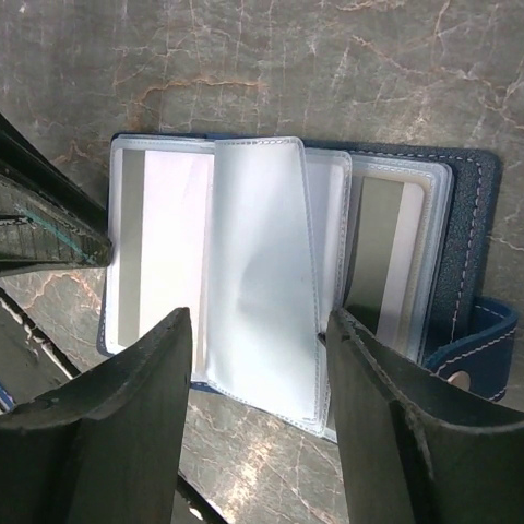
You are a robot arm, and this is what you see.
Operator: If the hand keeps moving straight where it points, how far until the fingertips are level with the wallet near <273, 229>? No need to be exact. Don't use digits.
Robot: Three centimetres.
